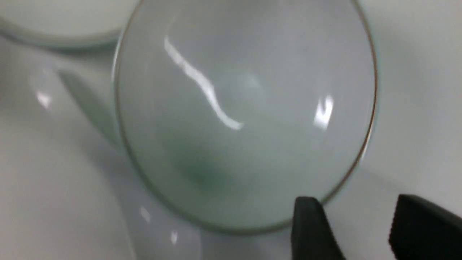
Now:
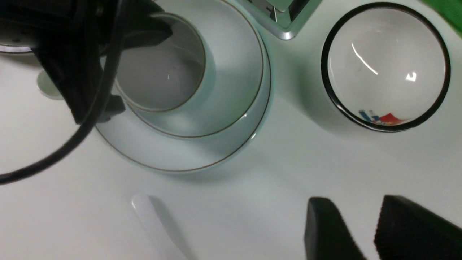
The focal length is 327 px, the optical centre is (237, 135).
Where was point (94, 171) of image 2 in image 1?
out of view
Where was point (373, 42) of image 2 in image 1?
out of view
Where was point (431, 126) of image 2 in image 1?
out of view
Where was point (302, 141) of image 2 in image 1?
out of view
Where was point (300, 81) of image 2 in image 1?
out of view
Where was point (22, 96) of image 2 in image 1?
out of view
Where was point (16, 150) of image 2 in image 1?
out of view
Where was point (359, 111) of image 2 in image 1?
out of view
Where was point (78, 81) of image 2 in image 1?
moved
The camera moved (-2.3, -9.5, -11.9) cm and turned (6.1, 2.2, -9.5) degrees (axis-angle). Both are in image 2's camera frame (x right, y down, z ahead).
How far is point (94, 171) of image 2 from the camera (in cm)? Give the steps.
In image 1: out of view, so can't triangulate
Estimated depth: about 31.8 cm
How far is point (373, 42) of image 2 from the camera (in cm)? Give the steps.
In image 1: out of view, so can't triangulate
Estimated depth: about 30.1 cm
